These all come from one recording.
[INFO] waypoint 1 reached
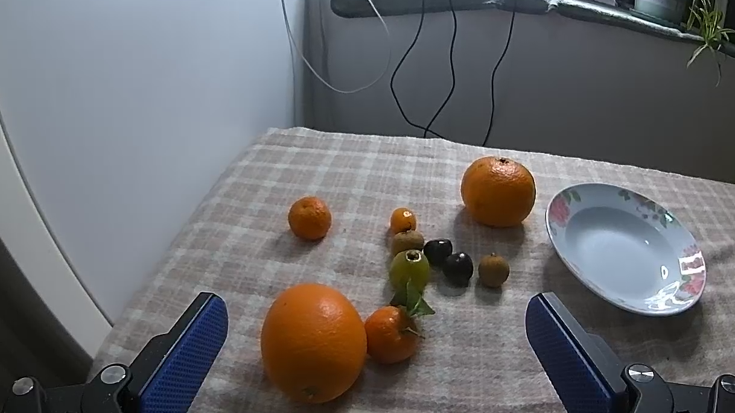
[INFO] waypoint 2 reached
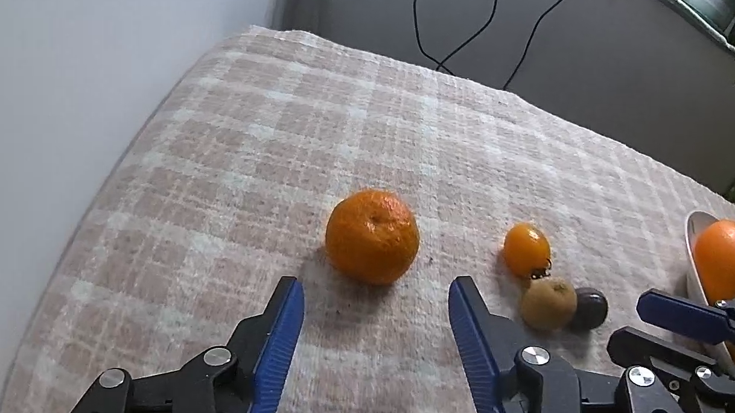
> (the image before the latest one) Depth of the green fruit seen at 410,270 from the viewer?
10.9 in
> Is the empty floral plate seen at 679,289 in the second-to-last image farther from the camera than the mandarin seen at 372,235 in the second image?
yes
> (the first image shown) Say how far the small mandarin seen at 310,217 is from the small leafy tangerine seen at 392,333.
5.4 in
